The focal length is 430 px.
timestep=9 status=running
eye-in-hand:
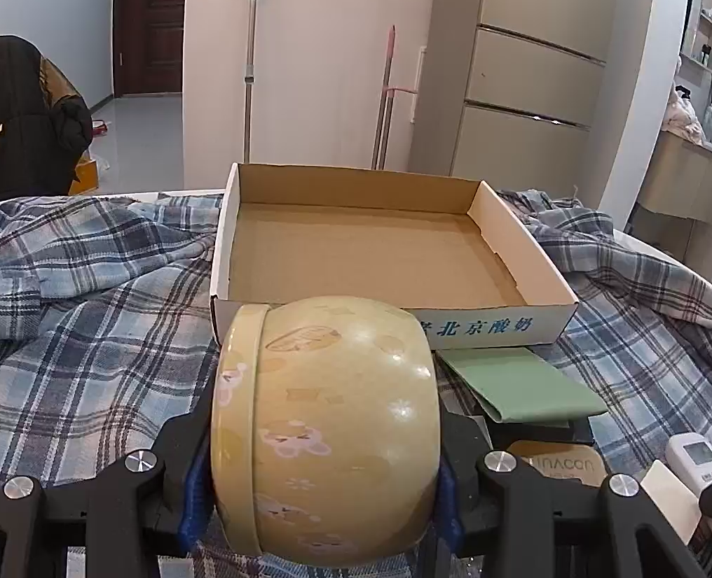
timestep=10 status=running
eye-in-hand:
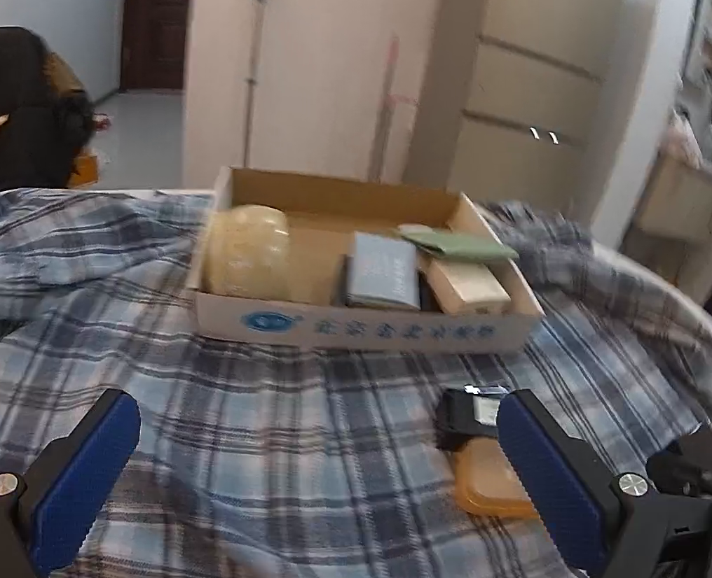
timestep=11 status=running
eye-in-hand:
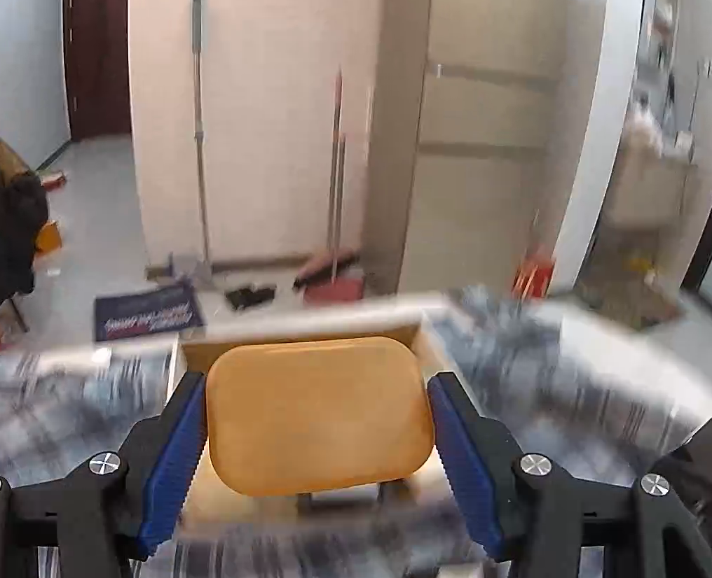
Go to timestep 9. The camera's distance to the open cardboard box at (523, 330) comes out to 271 millimetres.
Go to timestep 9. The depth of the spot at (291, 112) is 1561 millimetres.
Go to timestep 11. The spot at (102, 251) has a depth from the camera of 1858 millimetres.
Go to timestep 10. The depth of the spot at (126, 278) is 281 millimetres.
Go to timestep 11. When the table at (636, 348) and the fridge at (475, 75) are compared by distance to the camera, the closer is the table.
